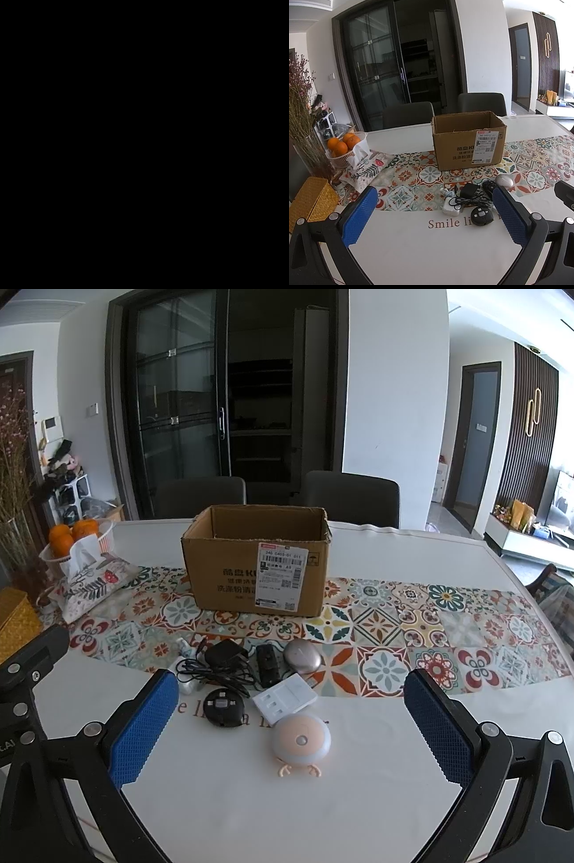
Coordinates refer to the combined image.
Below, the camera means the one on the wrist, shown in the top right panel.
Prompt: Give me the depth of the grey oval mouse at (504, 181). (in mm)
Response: Around 365 millimeters.

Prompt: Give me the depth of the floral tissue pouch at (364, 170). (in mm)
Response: Around 463 millimeters.

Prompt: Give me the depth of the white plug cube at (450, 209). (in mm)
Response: Around 324 millimeters.

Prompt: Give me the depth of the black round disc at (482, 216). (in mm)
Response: Around 290 millimeters.

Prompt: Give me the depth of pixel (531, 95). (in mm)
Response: Around 2380 millimeters.

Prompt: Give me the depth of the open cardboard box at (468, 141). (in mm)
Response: Around 418 millimeters.

